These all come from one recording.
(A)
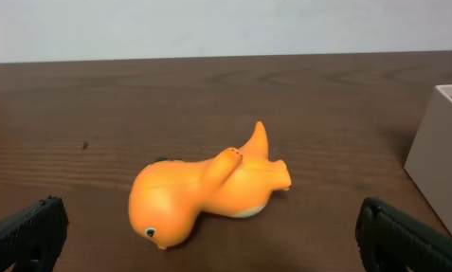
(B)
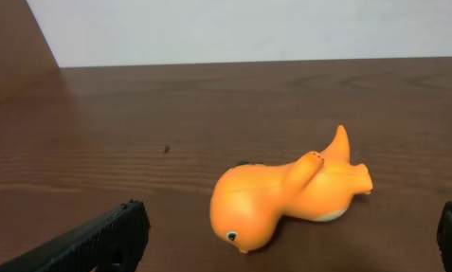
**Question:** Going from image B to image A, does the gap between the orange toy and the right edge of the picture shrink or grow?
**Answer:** Grow.

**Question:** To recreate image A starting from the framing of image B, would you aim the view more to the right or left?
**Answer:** Right.

